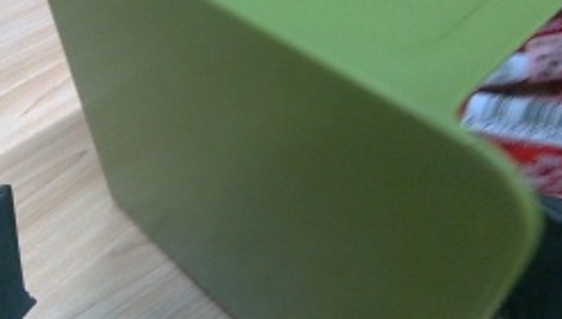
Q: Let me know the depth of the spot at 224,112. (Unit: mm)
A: 106
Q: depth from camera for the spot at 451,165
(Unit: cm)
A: 7.2
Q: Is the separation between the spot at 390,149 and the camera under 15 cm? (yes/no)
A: yes
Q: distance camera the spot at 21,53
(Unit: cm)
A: 27.8
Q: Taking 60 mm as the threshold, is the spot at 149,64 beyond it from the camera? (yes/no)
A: yes
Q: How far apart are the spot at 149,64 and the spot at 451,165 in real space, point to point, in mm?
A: 77
